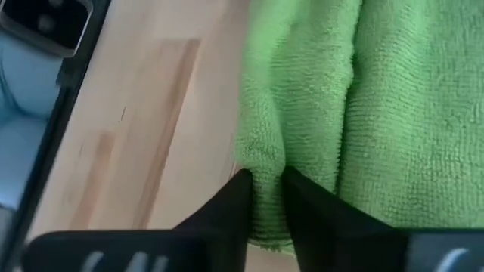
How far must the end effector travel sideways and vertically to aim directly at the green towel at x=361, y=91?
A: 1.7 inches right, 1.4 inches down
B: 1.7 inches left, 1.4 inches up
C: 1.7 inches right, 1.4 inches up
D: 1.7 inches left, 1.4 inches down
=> C
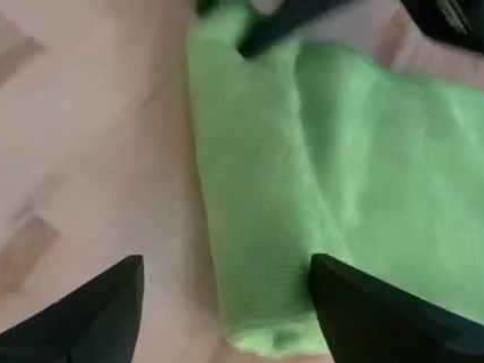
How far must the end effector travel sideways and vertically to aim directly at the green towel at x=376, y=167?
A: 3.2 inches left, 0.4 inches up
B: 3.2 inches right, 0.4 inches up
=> B
